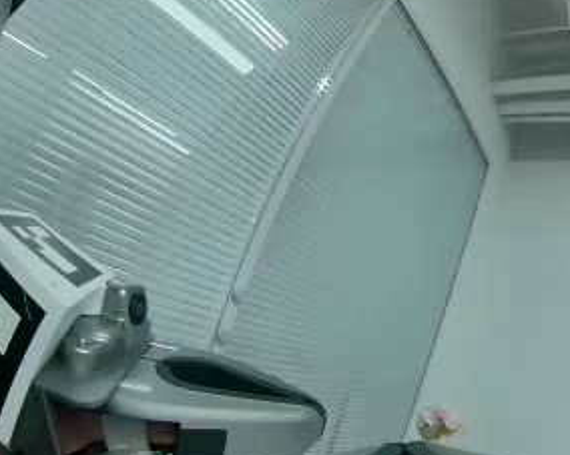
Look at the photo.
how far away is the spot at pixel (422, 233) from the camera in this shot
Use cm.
116.6
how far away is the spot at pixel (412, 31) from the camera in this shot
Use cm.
111.7
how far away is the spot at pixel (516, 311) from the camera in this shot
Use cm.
119.6
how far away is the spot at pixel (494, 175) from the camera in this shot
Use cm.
154.6
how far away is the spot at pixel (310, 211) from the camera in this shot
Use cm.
87.4
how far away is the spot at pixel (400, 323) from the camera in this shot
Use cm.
107.7
